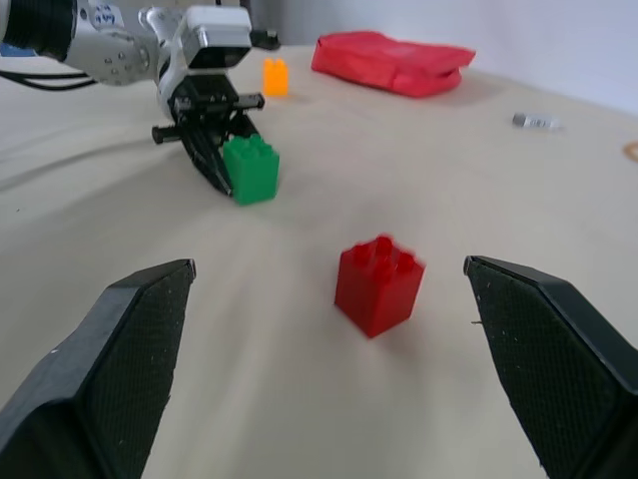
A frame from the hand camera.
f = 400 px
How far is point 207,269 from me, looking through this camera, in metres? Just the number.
0.238
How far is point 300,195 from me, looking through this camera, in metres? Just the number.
0.319
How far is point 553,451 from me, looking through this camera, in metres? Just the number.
0.069
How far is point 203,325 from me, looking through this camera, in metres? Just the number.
0.202
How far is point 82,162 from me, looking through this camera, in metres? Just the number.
0.334
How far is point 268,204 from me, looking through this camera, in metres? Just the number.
0.304
